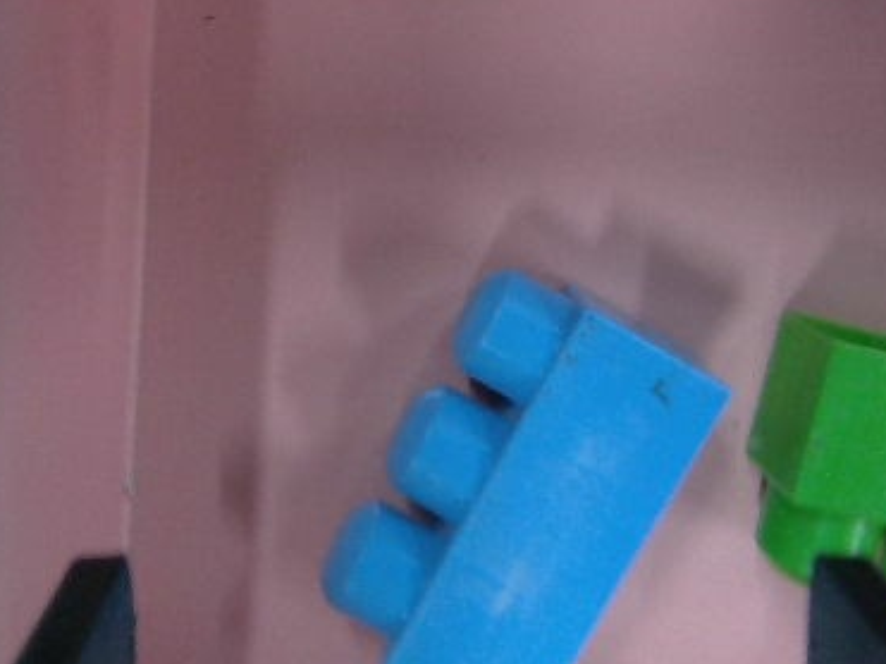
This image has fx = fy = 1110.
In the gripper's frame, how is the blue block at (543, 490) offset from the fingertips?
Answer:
Using the gripper's own axes, the move from the fingertips to the blue block at (543, 490) is 2.1 cm to the right, 2.4 cm down and 8.6 cm forward.
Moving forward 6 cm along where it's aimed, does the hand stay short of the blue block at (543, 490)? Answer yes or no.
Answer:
Yes.
